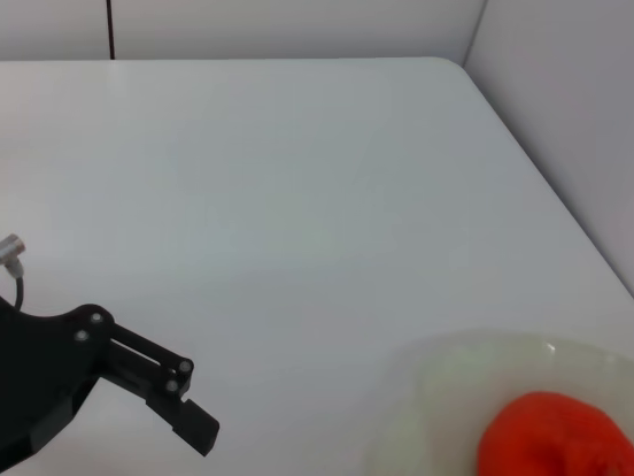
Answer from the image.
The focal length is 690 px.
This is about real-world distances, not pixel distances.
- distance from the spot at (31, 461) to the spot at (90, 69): 13.6 in.
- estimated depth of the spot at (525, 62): 23.9 in.
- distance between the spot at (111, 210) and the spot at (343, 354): 7.4 in.
